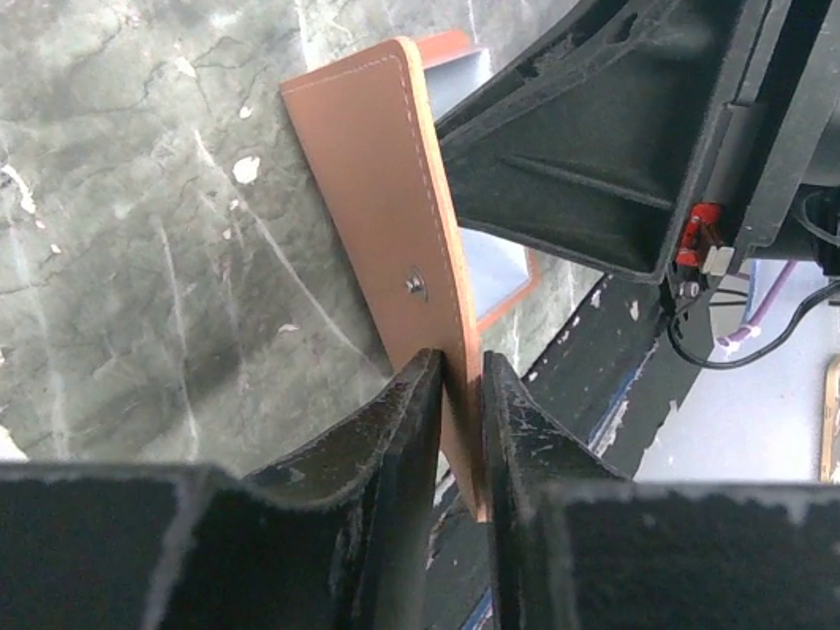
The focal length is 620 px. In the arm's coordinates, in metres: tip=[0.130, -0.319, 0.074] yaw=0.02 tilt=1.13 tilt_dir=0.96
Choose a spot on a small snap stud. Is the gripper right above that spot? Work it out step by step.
Small snap stud: pixel (413, 284)
Where the gripper would land: (326, 345)
Gap right in the picture ≈ -0.015 m (as if seen from straight overhead; perspective puts the point's pixel right of the landing spot)
Gap up in the picture ≈ 0.021 m
Picture right, in the arm's axes = (cos(yaw), sin(yaw)) = (cos(0.02), sin(0.02)) = (1.000, 0.020)
Picture up, in the arm's axes = (-sin(yaw), cos(yaw)) = (-0.020, 1.000)
Move = gap right × picture right + gap up × picture up = -0.015 × (1.000, 0.020) + 0.021 × (-0.020, 1.000) = (-0.015, 0.021) m
Target = tip + move = (0.130, -0.319) + (-0.015, 0.021) = (0.115, -0.298) m
Distance to move = √((-0.015)² + 0.021²) = 0.026 m
Lined up (within 0.02 m)? 0.026 ≥ 0.02, so no
